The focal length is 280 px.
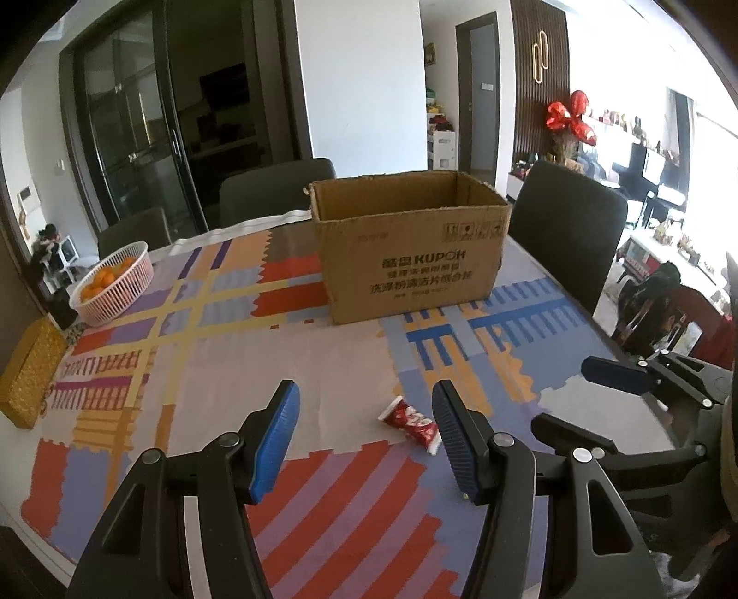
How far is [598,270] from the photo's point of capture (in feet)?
1.825

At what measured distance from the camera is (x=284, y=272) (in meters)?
0.479

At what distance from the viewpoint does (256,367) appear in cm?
32.8

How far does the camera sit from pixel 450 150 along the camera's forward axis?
10.004 feet

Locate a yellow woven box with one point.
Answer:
(28, 373)

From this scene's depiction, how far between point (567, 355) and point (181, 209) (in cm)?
189.1

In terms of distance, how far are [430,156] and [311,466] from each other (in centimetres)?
383.7

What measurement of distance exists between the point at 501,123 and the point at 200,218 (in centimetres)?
260.9

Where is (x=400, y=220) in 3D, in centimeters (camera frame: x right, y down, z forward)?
(3.5, -9.5, 27.7)

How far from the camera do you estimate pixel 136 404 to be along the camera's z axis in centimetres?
28.3

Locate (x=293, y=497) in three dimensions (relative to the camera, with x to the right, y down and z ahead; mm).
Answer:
(-66, 167, 212)

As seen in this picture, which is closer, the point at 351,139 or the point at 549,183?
the point at 549,183

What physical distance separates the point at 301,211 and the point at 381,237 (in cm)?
47.5

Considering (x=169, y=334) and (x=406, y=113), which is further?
(x=406, y=113)

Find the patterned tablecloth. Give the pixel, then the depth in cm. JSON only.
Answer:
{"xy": [208, 350], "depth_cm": 35.3}

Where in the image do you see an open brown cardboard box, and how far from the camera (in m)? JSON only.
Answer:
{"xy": [408, 251], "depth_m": 0.306}

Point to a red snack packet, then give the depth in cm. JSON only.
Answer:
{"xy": [409, 423], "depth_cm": 24.4}

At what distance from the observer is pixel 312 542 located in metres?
0.180

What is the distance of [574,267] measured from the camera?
623 millimetres

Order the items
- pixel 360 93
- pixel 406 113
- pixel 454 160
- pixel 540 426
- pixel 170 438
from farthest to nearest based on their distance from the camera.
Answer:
pixel 454 160
pixel 406 113
pixel 360 93
pixel 170 438
pixel 540 426

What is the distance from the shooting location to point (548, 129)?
178.4 centimetres
